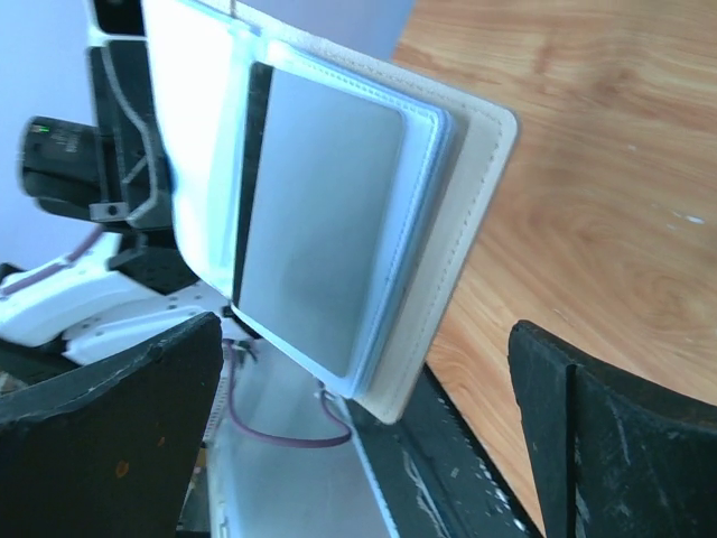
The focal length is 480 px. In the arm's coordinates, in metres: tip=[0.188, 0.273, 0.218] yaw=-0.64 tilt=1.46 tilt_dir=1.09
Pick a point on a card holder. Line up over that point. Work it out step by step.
Card holder: pixel (459, 137)
Where the gripper would land: (364, 324)
Offset right in the image ≈ 0.058 m
Offset up in the image ≈ 0.026 m
Image right, in the arm's axes = (cos(yaw), sin(yaw)) = (cos(-0.64), sin(-0.64)) = (0.802, -0.597)
Image up, in the arm's axes = (-sin(yaw), cos(yaw)) = (0.597, 0.802)
Move = offset right × image right + offset up × image up = 0.058 × (0.802, -0.597) + 0.026 × (0.597, 0.802) = (0.062, -0.014) m
Target = tip + move = (0.188, 0.273) + (0.062, -0.014) = (0.250, 0.259) m
Length of the move = √(0.062² + (-0.014)²) = 0.064 m
Lined up to begin with (within 0.02 m)? 0.064 ≥ 0.02, so no
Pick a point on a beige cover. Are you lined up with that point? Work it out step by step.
Beige cover: pixel (485, 120)
Where the gripper would land: (364, 324)
Offset right in the image ≈ 0.065 m
Offset up in the image ≈ 0.026 m
Image right, in the arm's axes = (cos(yaw), sin(yaw)) = (cos(-0.64), sin(-0.64)) = (0.802, -0.597)
Image up, in the arm's axes = (-sin(yaw), cos(yaw)) = (0.597, 0.802)
Move = offset right × image right + offset up × image up = 0.065 × (0.802, -0.597) + 0.026 × (0.597, 0.802) = (0.068, -0.018) m
Target = tip + move = (0.188, 0.273) + (0.068, -0.018) = (0.256, 0.255) m
Length of the move = √(0.068² + (-0.018)²) = 0.070 m
Lined up (within 0.02 m)? 0.070 ≥ 0.02, so no
